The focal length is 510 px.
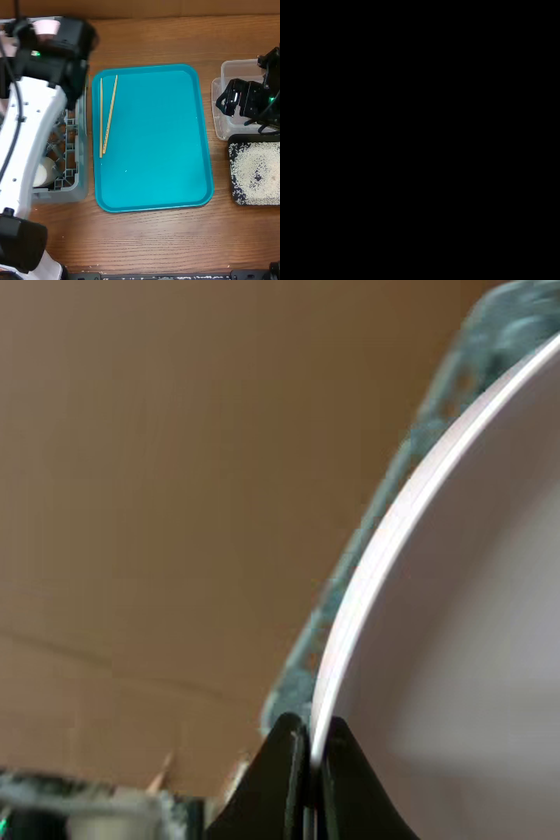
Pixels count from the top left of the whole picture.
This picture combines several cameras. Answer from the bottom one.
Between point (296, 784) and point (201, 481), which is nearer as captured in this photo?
point (296, 784)

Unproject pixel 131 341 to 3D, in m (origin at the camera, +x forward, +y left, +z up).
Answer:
(0.480, 0.138, 0.204)

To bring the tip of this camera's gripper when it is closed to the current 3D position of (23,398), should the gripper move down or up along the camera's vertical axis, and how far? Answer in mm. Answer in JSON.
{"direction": "up", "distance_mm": 178}

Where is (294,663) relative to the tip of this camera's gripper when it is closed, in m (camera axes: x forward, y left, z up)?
(0.413, -0.010, -0.070)

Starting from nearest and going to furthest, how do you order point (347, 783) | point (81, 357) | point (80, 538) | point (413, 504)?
1. point (347, 783)
2. point (413, 504)
3. point (81, 357)
4. point (80, 538)

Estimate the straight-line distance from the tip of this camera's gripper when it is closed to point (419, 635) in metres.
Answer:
0.034

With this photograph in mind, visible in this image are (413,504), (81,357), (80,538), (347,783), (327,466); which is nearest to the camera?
(347,783)

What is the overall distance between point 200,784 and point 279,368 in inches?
20.47

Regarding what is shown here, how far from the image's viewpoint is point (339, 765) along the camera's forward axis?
0.072 m

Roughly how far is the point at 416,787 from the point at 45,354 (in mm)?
479

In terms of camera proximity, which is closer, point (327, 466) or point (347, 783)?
point (347, 783)

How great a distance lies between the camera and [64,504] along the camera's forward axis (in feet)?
1.651

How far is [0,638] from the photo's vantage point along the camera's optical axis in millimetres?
520

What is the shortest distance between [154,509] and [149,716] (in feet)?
0.814

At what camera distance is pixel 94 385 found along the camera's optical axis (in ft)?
1.573

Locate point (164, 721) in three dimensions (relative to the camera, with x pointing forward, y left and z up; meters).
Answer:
(0.614, 0.138, -0.193)

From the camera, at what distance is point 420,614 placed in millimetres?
108

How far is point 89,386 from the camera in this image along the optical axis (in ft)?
1.572

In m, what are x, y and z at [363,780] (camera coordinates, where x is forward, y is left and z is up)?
(0.067, -0.011, -0.030)

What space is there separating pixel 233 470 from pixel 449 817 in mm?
468

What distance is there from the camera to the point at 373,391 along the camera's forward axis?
1.905 feet

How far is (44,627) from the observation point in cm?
53.2

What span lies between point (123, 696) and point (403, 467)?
398 millimetres

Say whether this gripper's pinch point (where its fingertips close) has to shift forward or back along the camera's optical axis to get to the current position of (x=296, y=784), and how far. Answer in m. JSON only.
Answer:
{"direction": "back", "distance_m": 0.026}

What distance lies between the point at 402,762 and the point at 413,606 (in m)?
0.038

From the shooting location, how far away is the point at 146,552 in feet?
1.792

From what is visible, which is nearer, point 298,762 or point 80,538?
point 298,762
